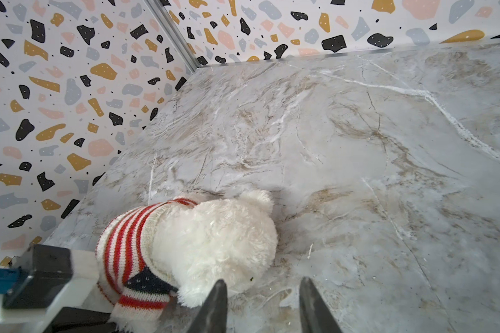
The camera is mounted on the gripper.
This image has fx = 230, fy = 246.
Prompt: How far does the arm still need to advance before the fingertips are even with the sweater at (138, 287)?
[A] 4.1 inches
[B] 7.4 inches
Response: A

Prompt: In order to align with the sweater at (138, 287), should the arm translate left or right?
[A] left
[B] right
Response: A

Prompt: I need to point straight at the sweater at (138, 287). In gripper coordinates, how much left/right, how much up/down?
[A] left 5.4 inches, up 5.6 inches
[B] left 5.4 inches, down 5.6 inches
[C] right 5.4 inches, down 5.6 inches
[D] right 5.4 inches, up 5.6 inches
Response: B

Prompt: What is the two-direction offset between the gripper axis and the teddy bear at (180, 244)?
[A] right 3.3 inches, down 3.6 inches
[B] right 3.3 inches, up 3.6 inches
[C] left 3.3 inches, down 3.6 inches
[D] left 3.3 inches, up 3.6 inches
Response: C

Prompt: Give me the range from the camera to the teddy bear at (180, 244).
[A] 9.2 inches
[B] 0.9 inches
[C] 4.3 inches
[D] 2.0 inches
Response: A

